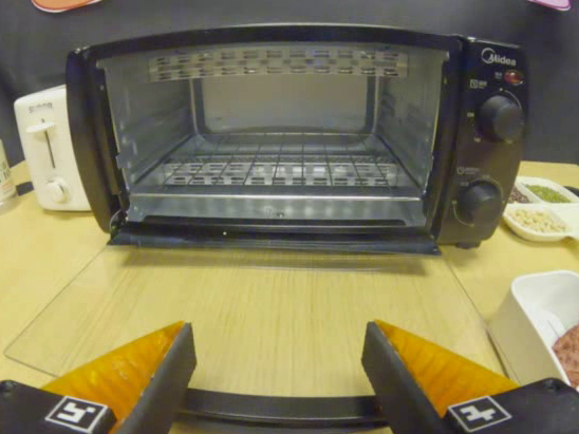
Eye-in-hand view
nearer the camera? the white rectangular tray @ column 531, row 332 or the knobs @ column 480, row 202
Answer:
That would be the white rectangular tray.
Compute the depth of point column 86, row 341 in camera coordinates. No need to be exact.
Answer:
That's 19 centimetres.
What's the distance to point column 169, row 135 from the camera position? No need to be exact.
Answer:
It's roughly 34 centimetres from the lens.
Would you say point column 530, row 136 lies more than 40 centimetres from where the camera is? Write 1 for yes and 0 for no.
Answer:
1
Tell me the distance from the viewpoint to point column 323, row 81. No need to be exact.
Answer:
The depth is 39 centimetres.
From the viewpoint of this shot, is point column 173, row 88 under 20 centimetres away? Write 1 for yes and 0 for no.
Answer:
0
